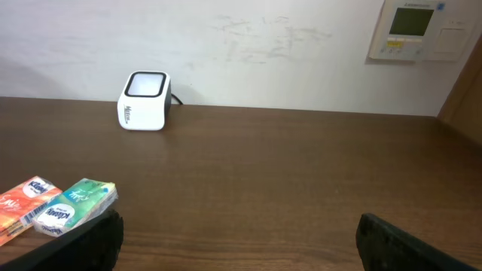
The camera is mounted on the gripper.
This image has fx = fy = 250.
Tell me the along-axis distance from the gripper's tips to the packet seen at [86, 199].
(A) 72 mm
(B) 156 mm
(B)
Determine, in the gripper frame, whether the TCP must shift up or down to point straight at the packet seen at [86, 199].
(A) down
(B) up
(A)
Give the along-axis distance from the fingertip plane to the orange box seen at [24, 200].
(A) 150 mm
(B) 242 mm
(A)
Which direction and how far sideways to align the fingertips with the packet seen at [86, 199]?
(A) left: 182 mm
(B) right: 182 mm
(A)
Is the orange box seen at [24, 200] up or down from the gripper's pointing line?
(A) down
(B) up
(A)
